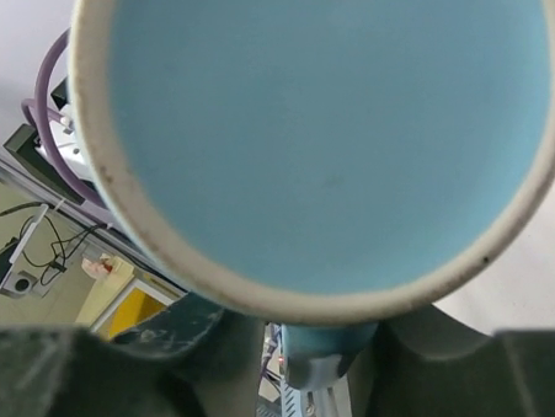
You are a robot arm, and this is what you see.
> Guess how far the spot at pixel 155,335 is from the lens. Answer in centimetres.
It's about 7.6 cm away.
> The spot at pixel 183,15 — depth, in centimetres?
Roughly 5.2 cm.
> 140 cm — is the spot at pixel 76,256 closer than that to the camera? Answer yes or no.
Yes
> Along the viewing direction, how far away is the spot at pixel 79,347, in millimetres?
Depth: 35 mm.
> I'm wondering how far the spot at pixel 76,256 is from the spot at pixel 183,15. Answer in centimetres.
Approximately 95.1 cm.
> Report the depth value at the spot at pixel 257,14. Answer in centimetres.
5.2 cm, roughly.
